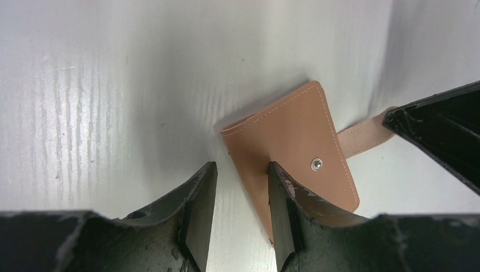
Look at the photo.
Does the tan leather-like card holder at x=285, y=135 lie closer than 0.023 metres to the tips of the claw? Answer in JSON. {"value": false}
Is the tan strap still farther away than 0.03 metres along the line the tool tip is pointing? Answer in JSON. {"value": true}
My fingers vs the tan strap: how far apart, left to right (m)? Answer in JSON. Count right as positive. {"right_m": 0.098}
